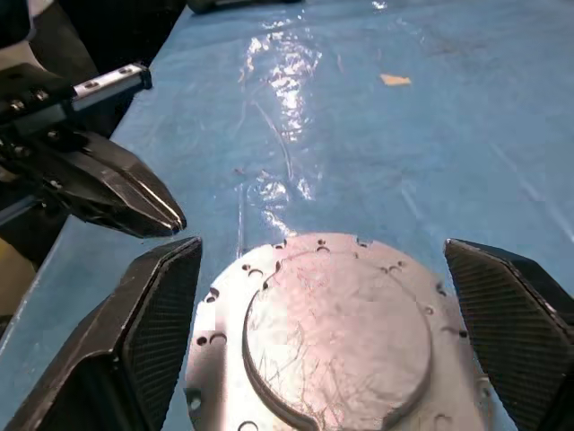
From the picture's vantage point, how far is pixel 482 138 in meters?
0.254

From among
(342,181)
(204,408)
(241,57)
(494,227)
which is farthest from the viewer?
(241,57)

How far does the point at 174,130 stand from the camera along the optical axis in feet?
1.079

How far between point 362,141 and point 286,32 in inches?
11.97

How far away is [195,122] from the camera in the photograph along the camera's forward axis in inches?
13.14

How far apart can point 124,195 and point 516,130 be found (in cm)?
26.9

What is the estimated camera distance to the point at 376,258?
120 millimetres

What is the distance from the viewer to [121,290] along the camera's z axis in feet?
0.231

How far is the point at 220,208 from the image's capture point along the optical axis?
23.7 centimetres

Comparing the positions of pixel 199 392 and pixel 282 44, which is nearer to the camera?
pixel 199 392

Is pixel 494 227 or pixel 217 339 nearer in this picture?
pixel 217 339

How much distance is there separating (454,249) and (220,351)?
0.070m

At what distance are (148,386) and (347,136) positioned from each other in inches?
9.70

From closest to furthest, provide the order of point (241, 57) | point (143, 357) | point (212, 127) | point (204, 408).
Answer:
point (143, 357) → point (204, 408) → point (212, 127) → point (241, 57)

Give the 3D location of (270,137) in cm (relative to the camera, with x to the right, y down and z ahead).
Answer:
(-1.1, -6.7, 29.5)

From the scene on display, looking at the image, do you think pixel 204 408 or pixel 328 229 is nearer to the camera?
pixel 204 408

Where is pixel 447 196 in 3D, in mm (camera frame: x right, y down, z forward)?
(101, -14, 216)

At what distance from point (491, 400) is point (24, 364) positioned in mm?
202

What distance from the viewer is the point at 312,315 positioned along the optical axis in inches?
3.75

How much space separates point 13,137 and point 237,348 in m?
0.124

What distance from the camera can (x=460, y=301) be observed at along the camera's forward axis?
0.092m

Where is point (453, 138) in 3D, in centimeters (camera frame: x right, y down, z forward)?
(12.5, -5.9, 25.8)

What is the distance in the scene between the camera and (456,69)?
0.340m
